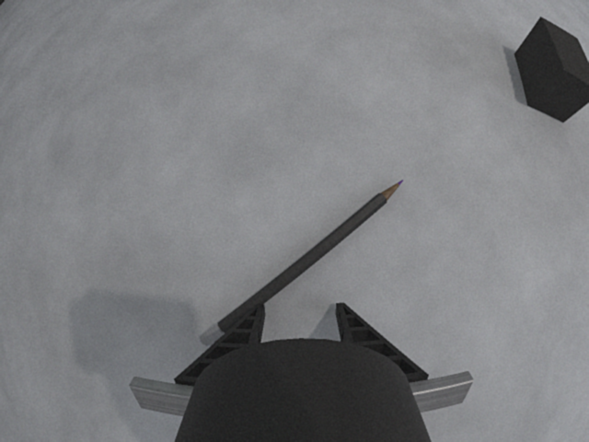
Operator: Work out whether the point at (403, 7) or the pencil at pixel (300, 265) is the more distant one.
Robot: point at (403, 7)
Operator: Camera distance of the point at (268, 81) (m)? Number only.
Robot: 0.182
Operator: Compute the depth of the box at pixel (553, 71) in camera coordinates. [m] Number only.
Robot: 0.126
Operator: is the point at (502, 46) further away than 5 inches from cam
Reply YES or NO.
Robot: YES
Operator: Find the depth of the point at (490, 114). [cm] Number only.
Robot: 16.6
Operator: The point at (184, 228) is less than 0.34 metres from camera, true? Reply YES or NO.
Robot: YES
